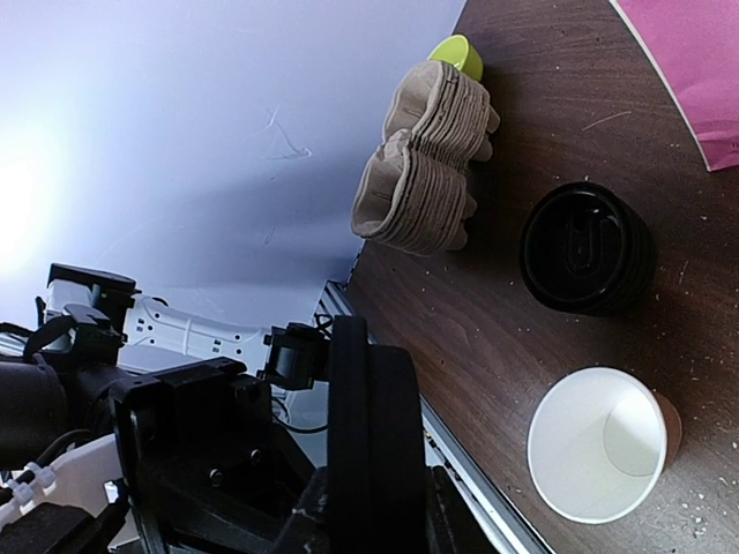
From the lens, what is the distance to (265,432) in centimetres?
15.5

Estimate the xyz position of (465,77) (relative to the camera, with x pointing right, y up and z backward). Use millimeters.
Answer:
(97, 210, -377)

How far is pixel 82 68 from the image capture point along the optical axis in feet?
1.420

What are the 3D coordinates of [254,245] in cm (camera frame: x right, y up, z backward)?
(-21.5, 5.1, -67.6)

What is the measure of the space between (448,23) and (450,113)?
41.1 centimetres

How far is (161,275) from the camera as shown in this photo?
628mm

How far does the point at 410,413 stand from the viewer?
8.9 cm

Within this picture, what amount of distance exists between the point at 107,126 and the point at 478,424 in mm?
665

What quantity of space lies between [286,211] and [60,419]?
22.21 inches

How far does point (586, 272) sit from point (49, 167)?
0.732m

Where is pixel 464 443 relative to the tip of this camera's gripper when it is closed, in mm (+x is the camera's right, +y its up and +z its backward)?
(90, -119, -277)

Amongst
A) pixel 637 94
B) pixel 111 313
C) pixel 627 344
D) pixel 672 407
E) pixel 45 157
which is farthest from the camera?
pixel 45 157

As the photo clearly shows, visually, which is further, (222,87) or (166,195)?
(166,195)

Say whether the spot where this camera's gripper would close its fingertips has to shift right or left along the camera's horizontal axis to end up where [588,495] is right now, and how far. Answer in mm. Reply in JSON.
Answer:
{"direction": "right", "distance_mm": 129}

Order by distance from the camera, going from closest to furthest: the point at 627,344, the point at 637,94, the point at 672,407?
the point at 672,407 < the point at 627,344 < the point at 637,94

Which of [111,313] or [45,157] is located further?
[45,157]

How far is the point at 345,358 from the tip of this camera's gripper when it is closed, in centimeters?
3.5

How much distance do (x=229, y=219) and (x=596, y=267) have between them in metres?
0.575

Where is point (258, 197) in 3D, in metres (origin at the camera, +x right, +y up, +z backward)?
(-0.200, 0.130, -0.644)

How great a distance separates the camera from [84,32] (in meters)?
0.409

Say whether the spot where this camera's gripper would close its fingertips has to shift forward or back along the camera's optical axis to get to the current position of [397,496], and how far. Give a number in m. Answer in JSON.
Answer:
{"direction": "back", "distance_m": 0.018}

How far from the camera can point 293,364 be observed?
483 mm

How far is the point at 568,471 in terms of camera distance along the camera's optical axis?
7.93 inches

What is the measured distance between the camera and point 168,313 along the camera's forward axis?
441mm

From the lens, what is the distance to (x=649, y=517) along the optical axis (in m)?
0.192

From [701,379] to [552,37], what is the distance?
399mm

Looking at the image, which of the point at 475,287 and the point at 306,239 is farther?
the point at 306,239
